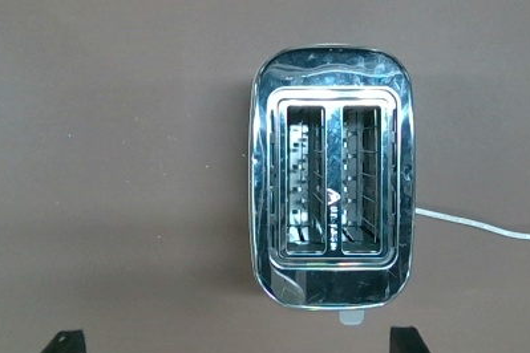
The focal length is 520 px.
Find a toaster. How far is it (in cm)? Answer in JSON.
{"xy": [334, 175], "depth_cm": 47.9}
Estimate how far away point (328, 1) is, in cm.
65.7
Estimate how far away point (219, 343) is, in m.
0.659
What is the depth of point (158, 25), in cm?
65.7
